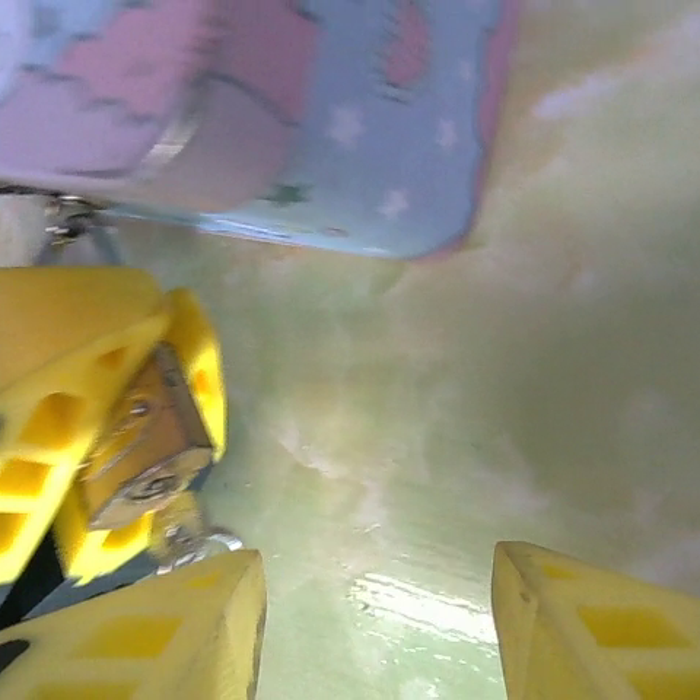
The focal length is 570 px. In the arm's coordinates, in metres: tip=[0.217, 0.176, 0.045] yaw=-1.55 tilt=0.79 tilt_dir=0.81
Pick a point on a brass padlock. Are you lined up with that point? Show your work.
Brass padlock: pixel (148, 444)
Where the gripper would land, going straight down: (470, 533)
Offset right in the image ≈ -0.038 m
Offset up in the image ≈ 0.022 m
Image right, in the arm's axes = (cos(yaw), sin(yaw)) = (cos(-1.55), sin(-1.55)) = (0.021, -1.000)
Image up, in the arm's axes = (-sin(yaw), cos(yaw)) = (1.000, 0.021)
Move = offset right * image right + offset up * image up = -0.038 * (0.021, -1.000) + 0.022 * (1.000, 0.021) = (0.021, 0.038) m
Target = tip + move = (0.217, 0.176) + (0.021, 0.038) = (0.238, 0.214) m
Length of the move = sqrt(0.021^2 + 0.038^2) = 0.043 m
Lined up (within 0.02 m)? 0.043 >= 0.02, so no
